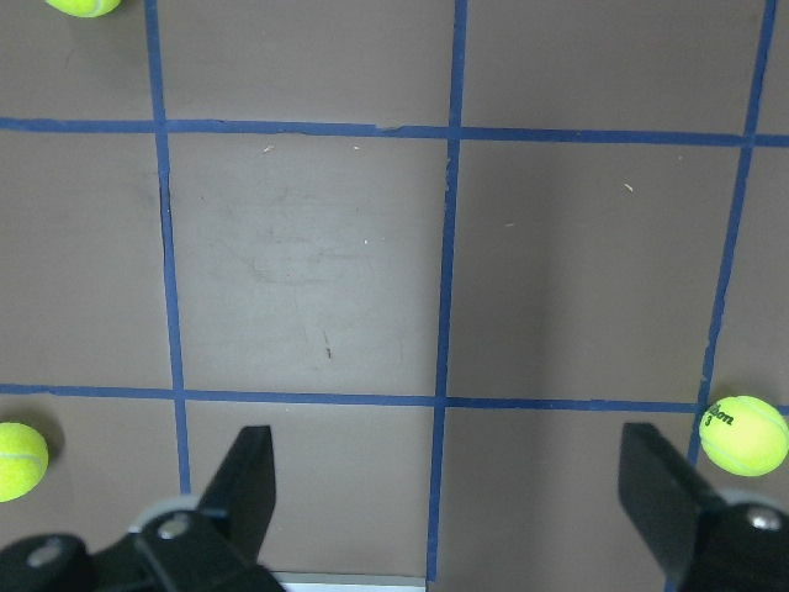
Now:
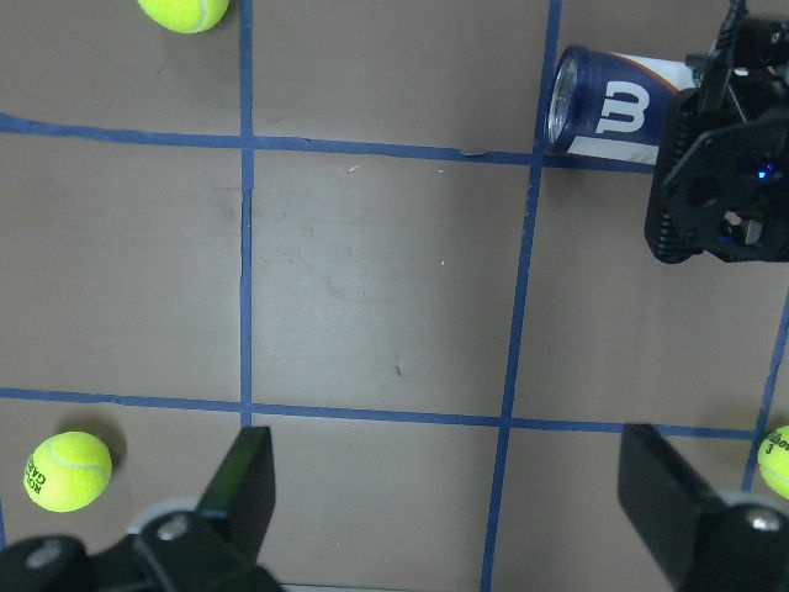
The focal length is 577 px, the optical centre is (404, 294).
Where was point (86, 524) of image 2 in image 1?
[28, 514]
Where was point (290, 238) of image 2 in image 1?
[210, 222]
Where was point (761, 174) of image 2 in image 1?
moved
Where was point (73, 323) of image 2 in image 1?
[2, 315]
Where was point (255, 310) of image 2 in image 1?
[181, 296]
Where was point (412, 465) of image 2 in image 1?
[349, 448]
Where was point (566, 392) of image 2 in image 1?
[500, 370]
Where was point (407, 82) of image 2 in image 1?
[316, 58]
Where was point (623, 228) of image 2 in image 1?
[547, 200]
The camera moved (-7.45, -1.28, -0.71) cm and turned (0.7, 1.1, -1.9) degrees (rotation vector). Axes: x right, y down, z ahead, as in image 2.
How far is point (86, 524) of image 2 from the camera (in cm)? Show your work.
Match in image 1: (28, 514)
Lens distortion: small
Corrected for the turn = (28, 514) rotated by (-0.7, -1.1, 1.9) degrees = (3, 512)
Parallax in x = 3 − 86 = -83 px
Pixels from centre = 3 − 404 = -401 px
Depth = (focal length × move right − pixels from centre × move ahead) ÷ parallax = (577 × (-7.45) − (-401) × (-0.71)) ÷ (-83) = (-4298.65 − 284.71) ÷ (-83) = -4583.36 ÷ (-83) = 55.2 cm
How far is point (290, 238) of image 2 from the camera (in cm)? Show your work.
Match in image 1: (210, 222)
Lens distortion: small
Corrected for the turn = (210, 222) rotated by (-0.7, -1.1, 1.9) degrees = (200, 222)
Parallax in x = 200 − 290 = -90 px
Pixels from centre = 200 − 404 = -204 px
Depth = (focal length × move right − pixels from centre × move ahead) ÷ parallax = (577 × (-7.45) − (-204) × (-0.71)) ÷ (-90) = (-4298.65 − 144.84) ÷ (-90) = -4443.49 ÷ (-90) = 49.4 cm
